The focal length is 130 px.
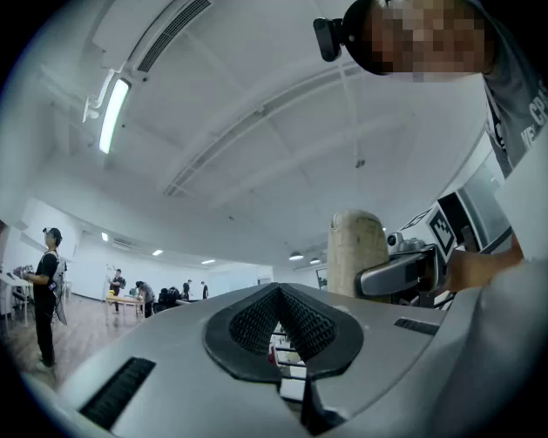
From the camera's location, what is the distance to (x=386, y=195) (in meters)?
4.539

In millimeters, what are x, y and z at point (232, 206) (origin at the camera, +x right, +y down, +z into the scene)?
(-1428, -418, 4371)

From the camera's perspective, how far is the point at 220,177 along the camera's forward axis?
10.084 ft

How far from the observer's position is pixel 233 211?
4632mm

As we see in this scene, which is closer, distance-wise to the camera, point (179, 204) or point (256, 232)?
point (179, 204)

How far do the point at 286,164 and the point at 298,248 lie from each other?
669.6cm

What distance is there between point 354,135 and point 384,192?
3.475m

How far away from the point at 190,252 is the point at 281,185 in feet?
10.460

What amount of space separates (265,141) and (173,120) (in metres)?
1.692

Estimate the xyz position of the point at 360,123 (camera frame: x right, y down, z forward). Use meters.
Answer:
(1.742, -1.955, 2.027)

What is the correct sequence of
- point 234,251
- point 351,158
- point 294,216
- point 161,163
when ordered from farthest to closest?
point 294,216
point 234,251
point 351,158
point 161,163

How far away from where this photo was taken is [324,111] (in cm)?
186.7

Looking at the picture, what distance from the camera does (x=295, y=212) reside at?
517.1 cm

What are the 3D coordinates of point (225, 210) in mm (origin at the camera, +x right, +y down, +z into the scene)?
(-1748, -314, 4553)

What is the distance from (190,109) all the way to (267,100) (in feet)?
3.886

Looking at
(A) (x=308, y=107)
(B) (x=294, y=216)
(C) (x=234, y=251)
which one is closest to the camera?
(A) (x=308, y=107)

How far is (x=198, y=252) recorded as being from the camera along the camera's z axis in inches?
134.80

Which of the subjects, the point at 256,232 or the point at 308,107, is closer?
the point at 308,107

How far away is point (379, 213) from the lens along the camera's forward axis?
571.4 centimetres

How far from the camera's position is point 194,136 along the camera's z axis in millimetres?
1889

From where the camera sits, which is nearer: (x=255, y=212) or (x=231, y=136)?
(x=231, y=136)

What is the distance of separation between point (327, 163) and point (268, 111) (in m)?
1.960

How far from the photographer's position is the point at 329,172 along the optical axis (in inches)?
133.17
